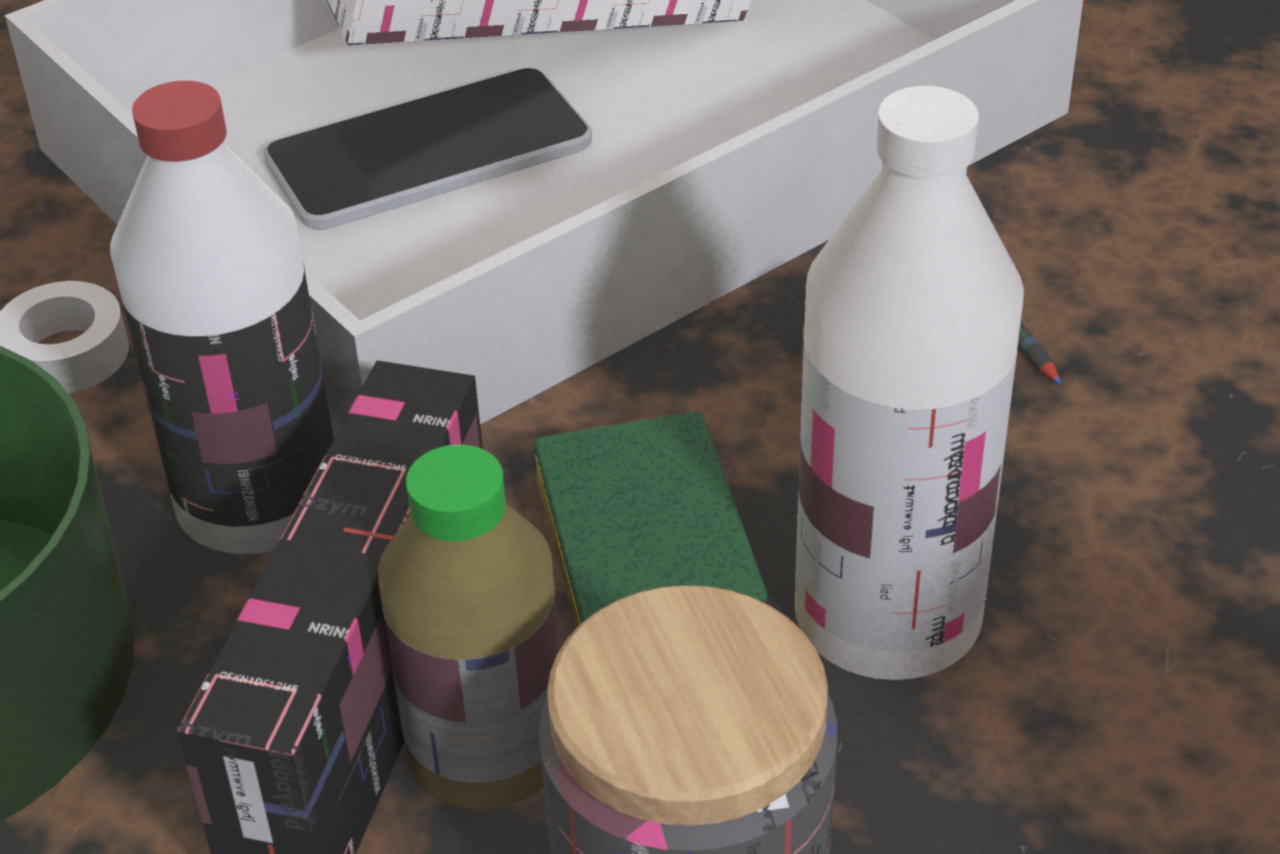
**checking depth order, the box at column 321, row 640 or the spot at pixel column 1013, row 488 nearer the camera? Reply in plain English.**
It's the box at column 321, row 640.

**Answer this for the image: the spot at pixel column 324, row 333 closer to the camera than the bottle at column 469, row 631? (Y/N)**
N

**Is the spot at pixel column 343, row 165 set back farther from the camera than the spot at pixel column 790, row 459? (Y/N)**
Y

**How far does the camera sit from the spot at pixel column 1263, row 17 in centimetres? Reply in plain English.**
Estimated at 107.4 cm.

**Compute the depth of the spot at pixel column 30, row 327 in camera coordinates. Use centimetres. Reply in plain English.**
89.9 cm.

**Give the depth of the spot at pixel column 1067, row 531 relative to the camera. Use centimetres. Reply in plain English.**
Approximately 80.8 cm.

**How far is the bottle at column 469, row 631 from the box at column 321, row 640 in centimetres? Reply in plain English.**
~4.8 cm

